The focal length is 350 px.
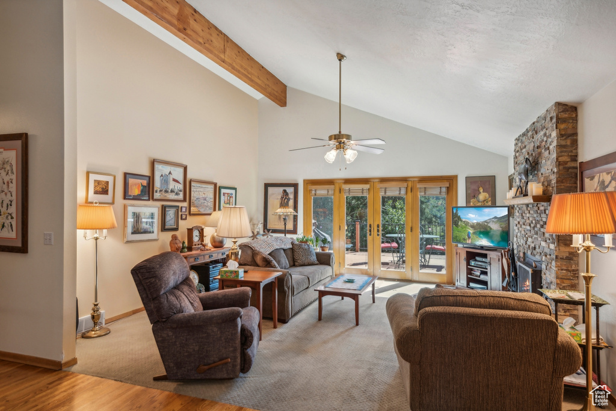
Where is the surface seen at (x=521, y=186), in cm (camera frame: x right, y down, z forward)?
(260, -23, 423)

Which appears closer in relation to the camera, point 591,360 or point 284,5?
point 591,360

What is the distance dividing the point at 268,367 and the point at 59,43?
3.33 meters

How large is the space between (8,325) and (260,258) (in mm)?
2554

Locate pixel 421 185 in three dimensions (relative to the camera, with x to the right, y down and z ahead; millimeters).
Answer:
(2110, -369, 6441)

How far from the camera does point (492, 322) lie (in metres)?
2.01

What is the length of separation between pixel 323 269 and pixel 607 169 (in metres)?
3.72

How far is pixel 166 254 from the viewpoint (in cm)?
297

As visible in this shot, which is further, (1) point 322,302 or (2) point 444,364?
(1) point 322,302

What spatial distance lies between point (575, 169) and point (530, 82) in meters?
0.91

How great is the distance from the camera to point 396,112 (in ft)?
19.1

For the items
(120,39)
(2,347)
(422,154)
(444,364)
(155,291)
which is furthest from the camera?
(422,154)

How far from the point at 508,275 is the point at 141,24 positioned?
239 inches

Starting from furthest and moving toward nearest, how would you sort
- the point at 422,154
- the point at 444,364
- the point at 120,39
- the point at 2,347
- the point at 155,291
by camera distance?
1. the point at 422,154
2. the point at 120,39
3. the point at 2,347
4. the point at 155,291
5. the point at 444,364

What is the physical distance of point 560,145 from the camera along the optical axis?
3078mm

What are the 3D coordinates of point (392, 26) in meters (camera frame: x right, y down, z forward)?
(0.66, -1.40, 2.71)

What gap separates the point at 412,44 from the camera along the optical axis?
9.47 ft

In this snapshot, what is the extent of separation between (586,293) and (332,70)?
12.6 feet

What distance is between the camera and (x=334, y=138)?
4000 mm

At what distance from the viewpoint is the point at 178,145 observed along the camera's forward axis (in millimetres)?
5320

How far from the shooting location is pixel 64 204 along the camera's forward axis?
2.98 meters

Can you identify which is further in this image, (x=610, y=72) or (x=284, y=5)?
(x=284, y=5)

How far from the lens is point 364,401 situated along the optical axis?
2.48 meters
